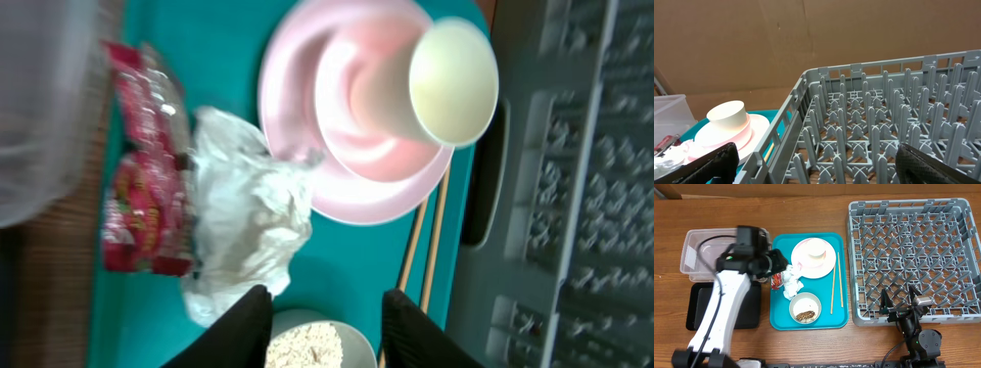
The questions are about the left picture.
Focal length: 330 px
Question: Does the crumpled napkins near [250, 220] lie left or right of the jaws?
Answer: left

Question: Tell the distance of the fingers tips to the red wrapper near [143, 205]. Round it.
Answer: about 15 cm

